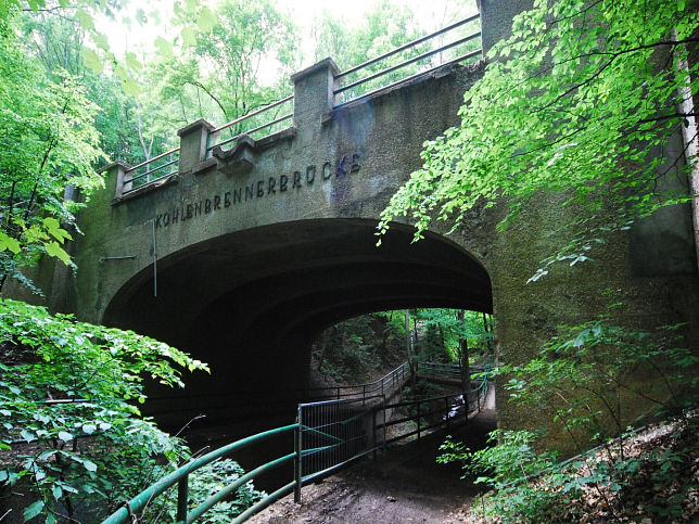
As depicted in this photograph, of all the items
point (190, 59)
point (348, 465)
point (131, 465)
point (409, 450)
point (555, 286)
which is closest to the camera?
point (131, 465)

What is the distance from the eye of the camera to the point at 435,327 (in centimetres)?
2344

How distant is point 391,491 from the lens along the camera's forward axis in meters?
5.33

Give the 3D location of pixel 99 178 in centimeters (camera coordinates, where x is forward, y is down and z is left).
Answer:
(849, -185, 553)

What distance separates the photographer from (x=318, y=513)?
4207 millimetres

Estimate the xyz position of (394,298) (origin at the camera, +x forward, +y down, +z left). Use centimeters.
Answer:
(1338, 128, -157)

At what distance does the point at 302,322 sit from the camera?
14.8m

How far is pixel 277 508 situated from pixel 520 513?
2.53m

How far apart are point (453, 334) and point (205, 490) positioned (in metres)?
18.6

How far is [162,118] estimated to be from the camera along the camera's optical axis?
18.0m

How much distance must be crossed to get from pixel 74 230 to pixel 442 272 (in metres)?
10.3

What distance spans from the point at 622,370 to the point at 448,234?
7.36 ft

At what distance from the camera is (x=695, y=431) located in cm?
263

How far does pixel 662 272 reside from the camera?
3.74 metres

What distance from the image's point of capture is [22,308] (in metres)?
3.26

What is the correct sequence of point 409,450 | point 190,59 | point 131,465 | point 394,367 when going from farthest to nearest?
point 394,367 → point 190,59 → point 409,450 → point 131,465

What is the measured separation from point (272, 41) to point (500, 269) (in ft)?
57.1

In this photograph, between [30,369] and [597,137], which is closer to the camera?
[597,137]

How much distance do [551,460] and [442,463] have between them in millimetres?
4117

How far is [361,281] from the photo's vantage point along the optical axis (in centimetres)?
1092

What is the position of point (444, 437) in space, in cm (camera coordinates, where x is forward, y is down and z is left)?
(926, 423, -229)

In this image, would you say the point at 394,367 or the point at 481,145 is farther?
the point at 394,367

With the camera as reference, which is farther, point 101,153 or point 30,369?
point 101,153
